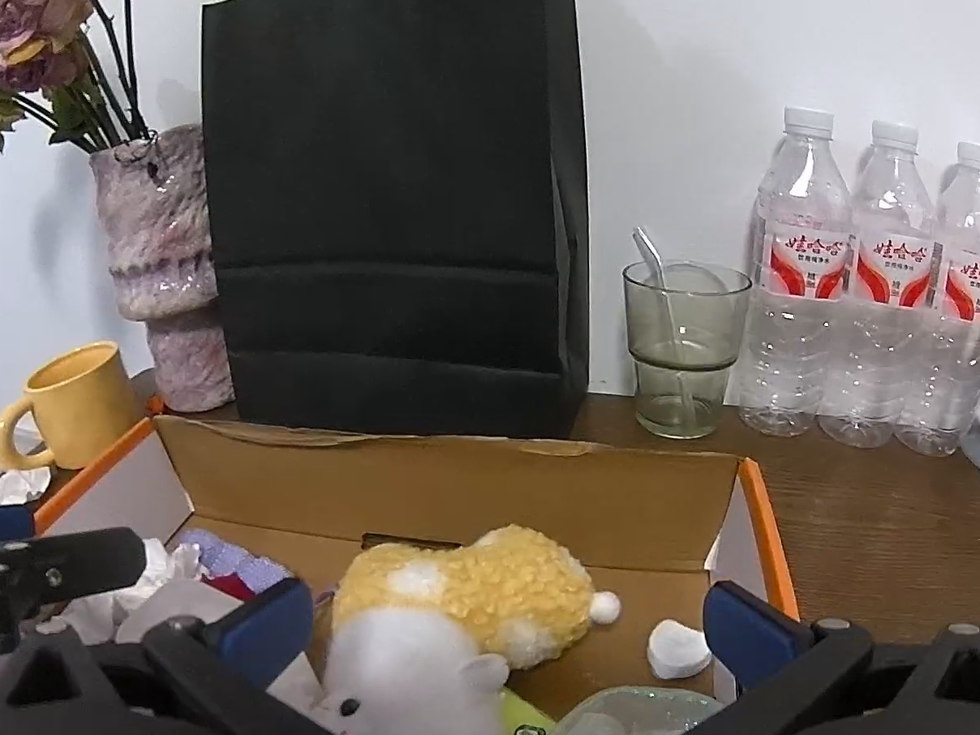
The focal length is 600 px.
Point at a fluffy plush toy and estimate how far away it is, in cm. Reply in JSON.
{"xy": [519, 595], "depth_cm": 21.9}
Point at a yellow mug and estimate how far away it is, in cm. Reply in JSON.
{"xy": [83, 401], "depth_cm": 38.8}
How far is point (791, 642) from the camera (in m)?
0.095
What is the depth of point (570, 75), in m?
0.322
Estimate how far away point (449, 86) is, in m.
0.290
